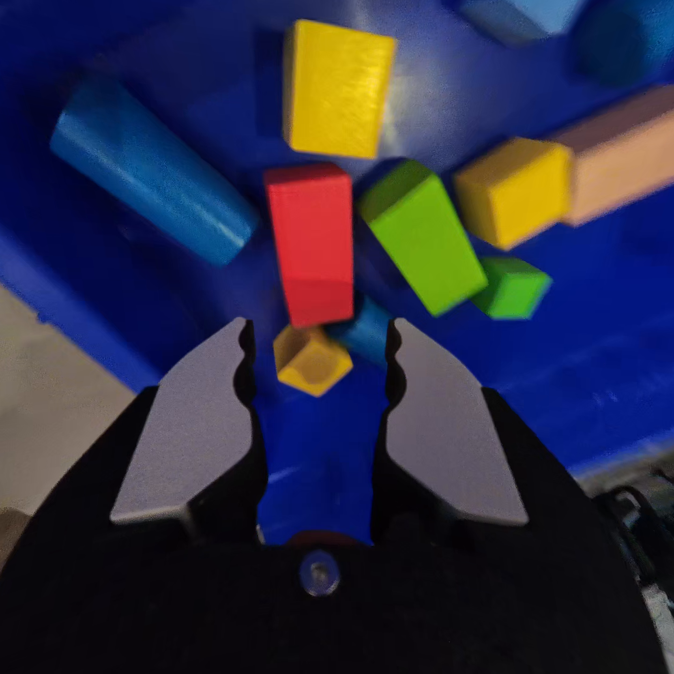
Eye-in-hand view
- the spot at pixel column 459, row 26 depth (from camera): 12.4 centimetres
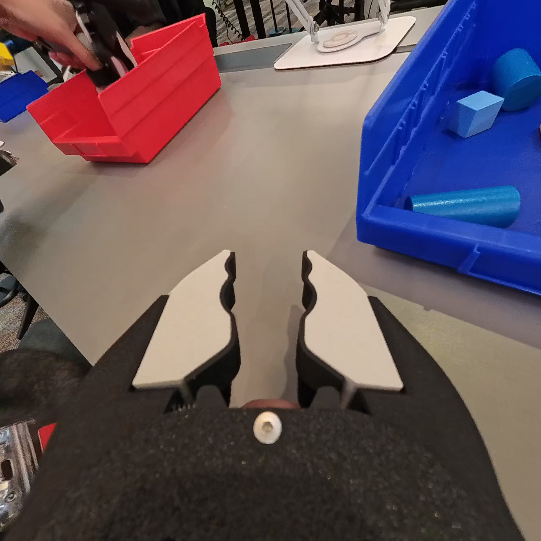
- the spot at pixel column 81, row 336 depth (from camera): 22.3 centimetres
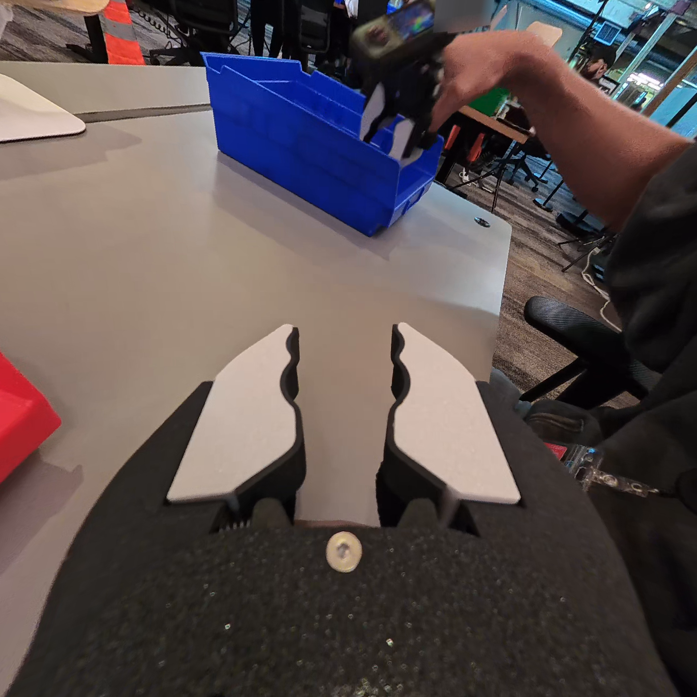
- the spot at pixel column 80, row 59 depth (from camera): 205.4 centimetres
